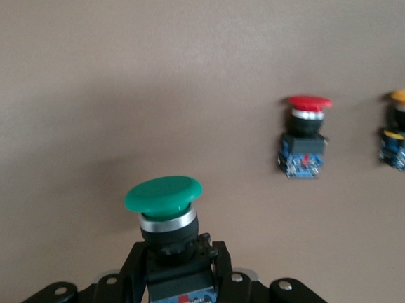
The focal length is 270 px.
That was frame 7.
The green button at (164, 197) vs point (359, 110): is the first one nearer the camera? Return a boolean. True
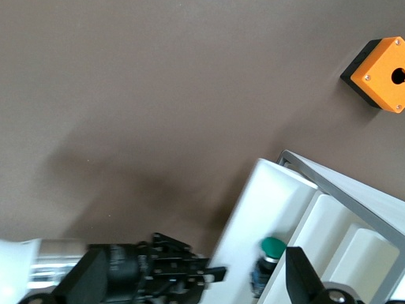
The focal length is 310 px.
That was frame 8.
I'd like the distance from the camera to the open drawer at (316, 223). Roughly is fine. 328 mm.
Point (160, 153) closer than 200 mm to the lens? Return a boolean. False
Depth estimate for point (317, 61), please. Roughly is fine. 439 mm.
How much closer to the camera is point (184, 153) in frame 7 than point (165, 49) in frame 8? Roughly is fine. 155 mm.
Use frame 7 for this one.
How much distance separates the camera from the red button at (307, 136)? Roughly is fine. 256 mm.
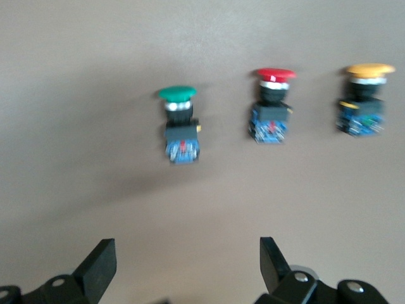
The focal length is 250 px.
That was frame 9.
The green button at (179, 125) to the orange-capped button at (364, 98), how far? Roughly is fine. 207 mm.
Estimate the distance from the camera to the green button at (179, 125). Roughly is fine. 253 mm.
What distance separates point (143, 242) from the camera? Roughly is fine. 326 mm.
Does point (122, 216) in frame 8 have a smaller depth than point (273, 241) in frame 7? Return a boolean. False
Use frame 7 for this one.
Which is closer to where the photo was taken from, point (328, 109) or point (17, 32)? Point (17, 32).
